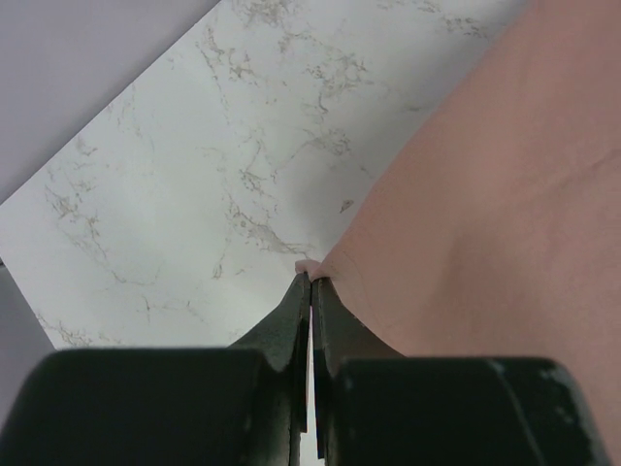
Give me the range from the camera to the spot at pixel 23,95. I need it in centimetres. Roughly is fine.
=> about 25 cm
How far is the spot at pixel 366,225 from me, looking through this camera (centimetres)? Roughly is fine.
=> about 25 cm
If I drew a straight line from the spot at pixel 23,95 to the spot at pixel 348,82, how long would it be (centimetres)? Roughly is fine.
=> about 22 cm
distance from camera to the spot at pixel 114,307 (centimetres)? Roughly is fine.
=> about 32 cm
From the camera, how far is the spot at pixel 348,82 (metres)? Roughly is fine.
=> about 0.25 m
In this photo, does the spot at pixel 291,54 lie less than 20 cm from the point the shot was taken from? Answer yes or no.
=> no
